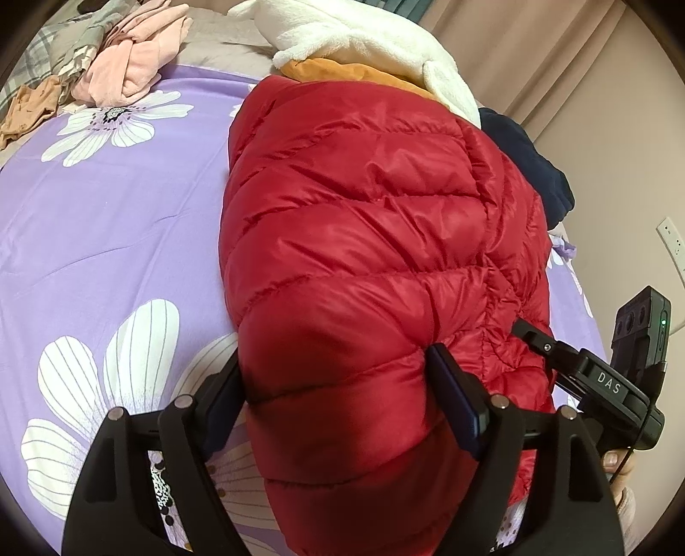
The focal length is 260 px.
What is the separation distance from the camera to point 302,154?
0.104 m

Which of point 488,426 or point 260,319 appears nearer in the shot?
point 488,426

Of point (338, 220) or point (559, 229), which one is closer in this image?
point (338, 220)

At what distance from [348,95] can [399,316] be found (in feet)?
0.351

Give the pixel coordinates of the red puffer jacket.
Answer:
(364, 239)

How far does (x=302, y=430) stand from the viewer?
0.081 m

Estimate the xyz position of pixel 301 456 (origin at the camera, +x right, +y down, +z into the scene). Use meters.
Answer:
(-0.015, 0.065, 0.079)

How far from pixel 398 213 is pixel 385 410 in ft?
0.240

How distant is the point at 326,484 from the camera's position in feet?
0.245

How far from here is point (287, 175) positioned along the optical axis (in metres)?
0.102

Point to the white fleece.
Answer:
[364,38]

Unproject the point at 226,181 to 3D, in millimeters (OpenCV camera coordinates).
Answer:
(-121, -101, 239)

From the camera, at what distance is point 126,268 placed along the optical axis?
152mm

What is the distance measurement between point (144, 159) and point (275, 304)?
0.275m

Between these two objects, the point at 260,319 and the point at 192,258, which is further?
the point at 192,258

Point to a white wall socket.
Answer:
(672, 239)

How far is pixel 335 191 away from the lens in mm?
100

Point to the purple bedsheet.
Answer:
(107, 239)

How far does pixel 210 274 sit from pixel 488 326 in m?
0.191

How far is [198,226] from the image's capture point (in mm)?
199

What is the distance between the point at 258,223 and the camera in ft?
0.326
